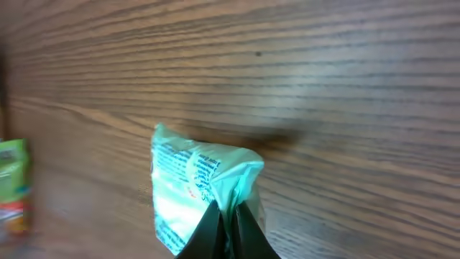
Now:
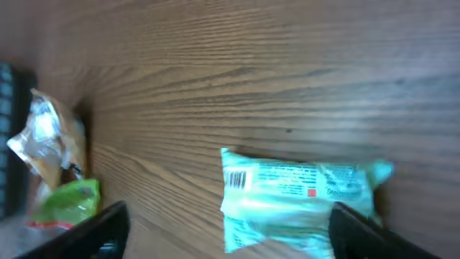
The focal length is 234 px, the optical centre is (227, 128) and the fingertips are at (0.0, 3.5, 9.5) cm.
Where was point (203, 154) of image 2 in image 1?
[159, 91]
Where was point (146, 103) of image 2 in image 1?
[84, 39]
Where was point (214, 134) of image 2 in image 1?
[172, 67]
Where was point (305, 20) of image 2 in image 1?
out of view
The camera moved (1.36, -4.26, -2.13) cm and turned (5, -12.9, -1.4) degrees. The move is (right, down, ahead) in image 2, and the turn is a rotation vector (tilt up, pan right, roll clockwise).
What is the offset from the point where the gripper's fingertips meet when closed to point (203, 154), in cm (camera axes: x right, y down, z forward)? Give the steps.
Same point in image 1: (159, 91)
Lens distortion: small
With the camera's turn undone = (159, 91) rotated by (-5, 12.9, 1.4) degrees = (215, 112)
Disparity in y = 112 - 154 = -42 px
Pixels from centre = 112 - 128 = -16 px
Depth = (focal length × move down - pixels from centre × move ahead) / disparity = (234 × (-4.26) - (-16) × (-2.13)) / (-42) = (-996.84 - 34.08) / (-42) = -1030.92 / (-42) = 24.5 cm
Right of the camera = (x - centre x) × depth / focal length = (203 - 227) × 24.5 / 234 = -2.5 cm
Down from the camera = (y - centre y) × depth / focal length = (154 - 128) × 24.5 / 234 = 2.7 cm
From the fingertips = (right, down, depth) - fingertips = (-2.5, 2.7, 24.5) - (0.0, 3.5, 9.5) = (-2.5, -0.8, 15.0) cm
Between the fingers? no
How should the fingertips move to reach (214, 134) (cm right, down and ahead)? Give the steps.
Same point in image 1: (172, 67)
Lens distortion: small
With the camera's turn undone = (172, 67) rotated by (-5, 12.9, 1.4) degrees = (227, 89)
Disparity in y = 89 - 134 = -45 px
Pixels from centre = 89 - 128 = -39 px
Depth = (focal length × move down - pixels from centre × move ahead) / disparity = (234 × (-4.26) - (-39) × (-2.13)) / (-45) = (-996.84 - 83.07) / (-45) = -1079.91 / (-45) = 24.0 cm
Right of the camera = (x - centre x) × depth / focal length = (214 - 227) × 24.0 / 234 = -1.3 cm
Down from the camera = (y - centre y) × depth / focal length = (134 - 128) × 24.0 / 234 = 0.6 cm
From the fingertips = (right, down, depth) - fingertips = (-1.3, 0.6, 24.0) - (0.0, 3.5, 9.5) = (-1.3, -2.9, 14.5) cm
Between the fingers? no
